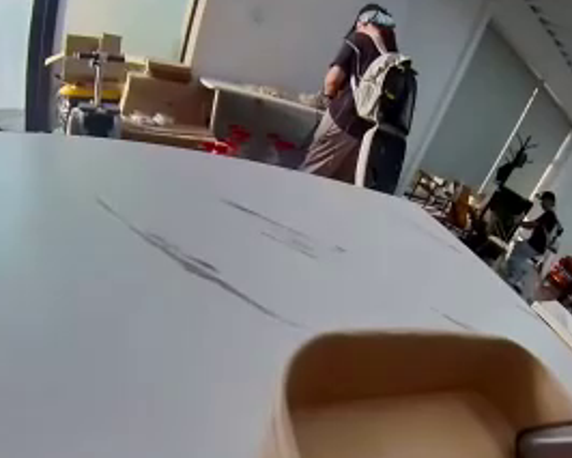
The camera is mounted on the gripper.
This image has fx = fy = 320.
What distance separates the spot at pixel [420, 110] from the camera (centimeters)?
290.6 cm
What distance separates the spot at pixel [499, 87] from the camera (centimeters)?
325.6 cm
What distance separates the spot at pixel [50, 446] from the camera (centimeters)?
8.5 cm
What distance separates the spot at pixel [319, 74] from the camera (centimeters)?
240.9 cm
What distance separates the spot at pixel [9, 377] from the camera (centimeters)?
10.2 cm
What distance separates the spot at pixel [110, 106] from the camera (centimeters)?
141.9 cm
